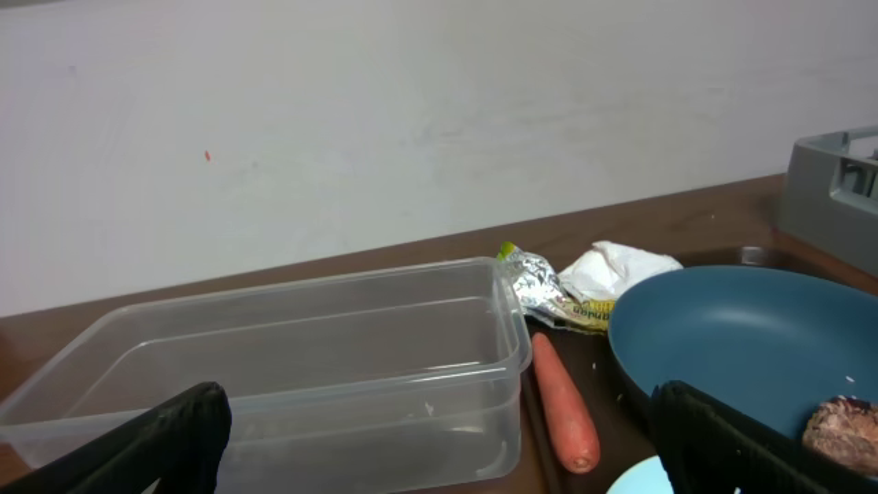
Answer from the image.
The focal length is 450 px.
With image rows numbered from the top starting at zero, is the row number of the carrot larger than that of the white tissue?
yes
For someone facing the lens head-on, which arm, left or right, would have to reach across their body to touch the brown tray @ (583, 350)?
right
A caption banner slides in from one edge of the photo. From which edge, bottom or top, must it come to cover the white tissue before the carrot?
top
Were both items moved onto the same ray from the camera without changing their distances, which would be the occluder, the white tissue or the carrot?
the carrot
Would the carrot take up more of the picture if it were relocated to the white tissue's position?
no
If the arm reached for the image centre instead of the white tissue, which way would it be off from the white tissue, left or right?
left
